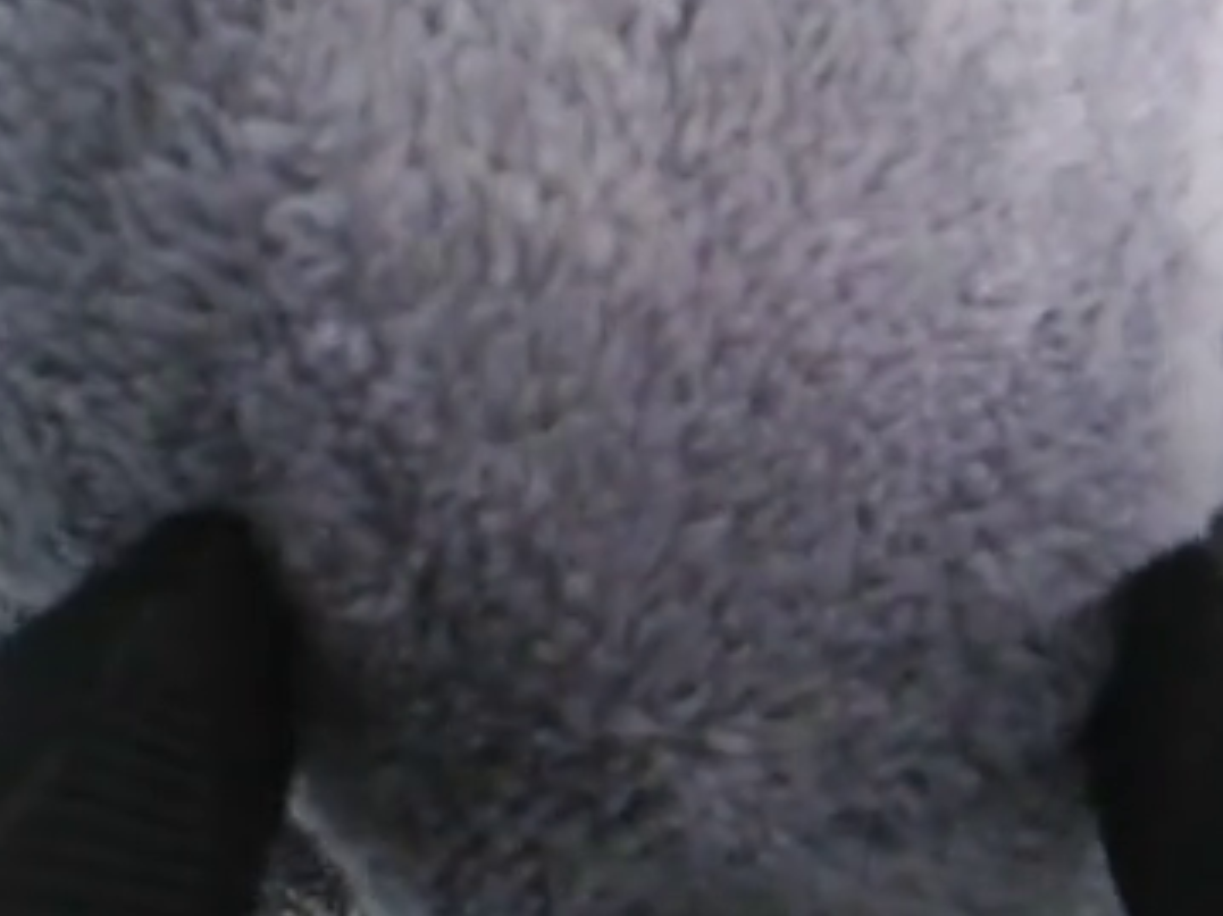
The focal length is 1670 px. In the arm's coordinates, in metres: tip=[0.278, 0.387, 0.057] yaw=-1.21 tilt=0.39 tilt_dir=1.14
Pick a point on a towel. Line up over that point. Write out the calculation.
Towel: pixel (570, 49)
Going straight down, the gripper lands at: (700, 700)
Gap right in the image ≈ -0.001 m
Gap up in the image ≈ 0.045 m
Image right, in the arm's axes = (cos(yaw), sin(yaw)) = (cos(-1.21), sin(-1.21)) = (0.353, -0.936)
Image up, in the arm's axes = (-sin(yaw), cos(yaw)) = (0.936, 0.353)
Move = gap right · image right + gap up · image up = -0.001 · (0.353, -0.936) + 0.045 · (0.936, 0.353) = (0.042, 0.017) m
Target = tip + move = (0.278, 0.387) + (0.042, 0.017) = (0.320, 0.404) m
Length of the move = √(0.042² + 0.017²) = 0.045 m
Lined up before moving (within 0.02 m)? 0.045 ≥ 0.02, so no
